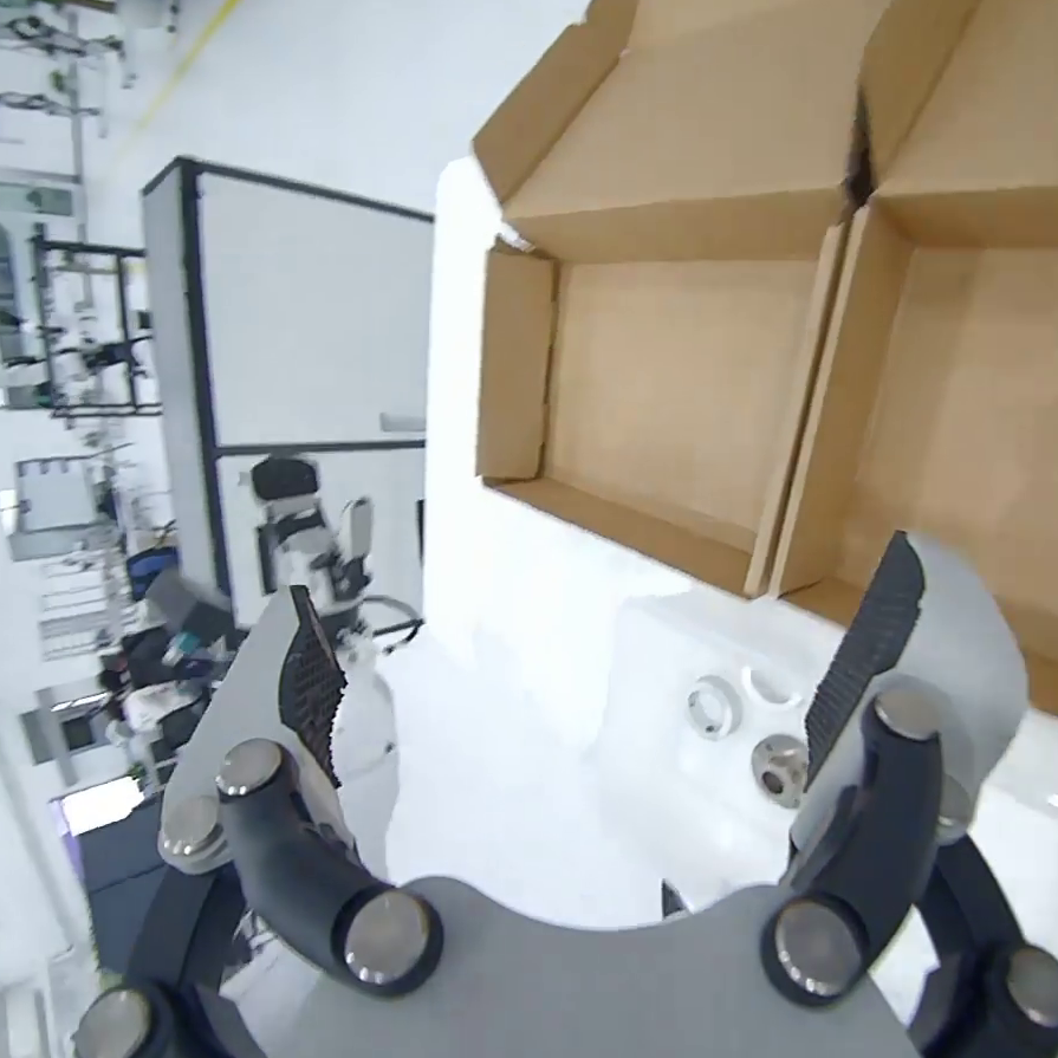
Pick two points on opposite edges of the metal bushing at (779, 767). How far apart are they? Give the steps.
True size ~ 5.2 cm
Edges: (779, 733), (779, 805)
Size in pixels = 805 - 733 = 72 px
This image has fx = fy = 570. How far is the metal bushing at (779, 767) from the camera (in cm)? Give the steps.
Distance = focal length * true size / size in pixels = 570 * 5.2 / 72 = 41.2 cm
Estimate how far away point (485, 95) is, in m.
1.55
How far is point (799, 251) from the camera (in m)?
0.35
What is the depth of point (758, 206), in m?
0.33
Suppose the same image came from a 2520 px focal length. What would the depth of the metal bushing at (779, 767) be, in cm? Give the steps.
Distance = focal length * true size / size in pixels = 2520 * 5.2 / 72 = 182.0 cm
